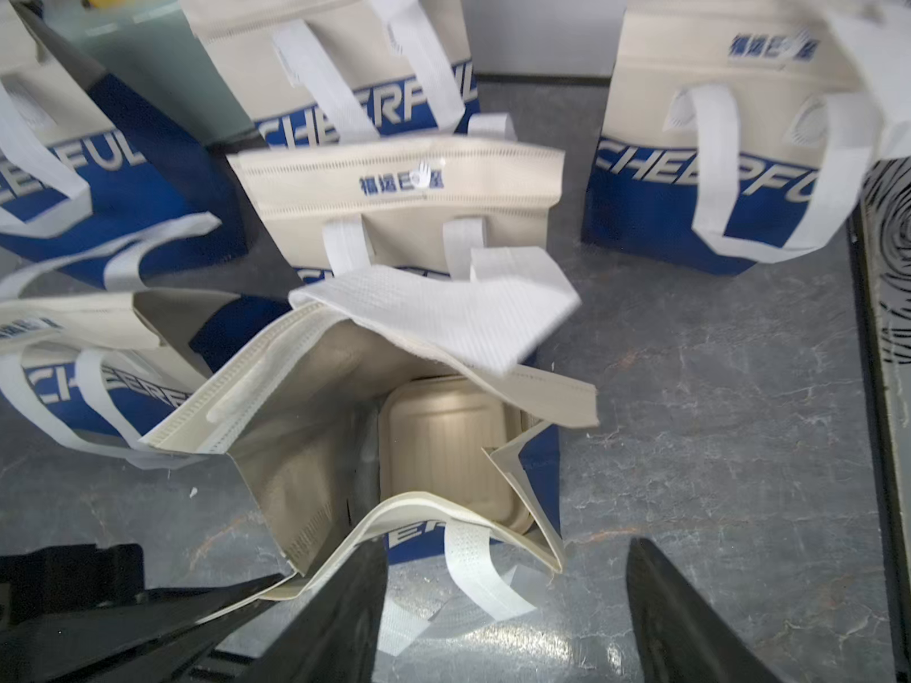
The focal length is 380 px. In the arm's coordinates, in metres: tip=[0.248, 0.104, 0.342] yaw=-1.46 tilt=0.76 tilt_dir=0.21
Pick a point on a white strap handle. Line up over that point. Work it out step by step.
White strap handle: at (705, 107)
Spot straight below the gripper: (537, 485)
Gap right in the picture ≈ 0.115 m
Gap up in the picture ≈ 0.225 m
Picture right, in the arm's axes = (cos(yaw), sin(yaw)) = (cos(-1.46), sin(-1.46)) = (0.111, -0.994)
Picture up, in the arm's axes = (-sin(yaw), cos(yaw)) = (0.994, 0.111)
Move = gap right × picture right + gap up × picture up = 0.115 × (0.111, -0.994) + 0.225 × (0.994, 0.111) = (0.236, -0.089) m
New position = tip + move = (0.248, 0.104) + (0.236, -0.089) = (0.484, 0.015) m
Length of the move = √(0.236² + (-0.089)²) = 0.252 m
Lined up before the move (within 0.02 m)? 0.252 ≥ 0.02, so no
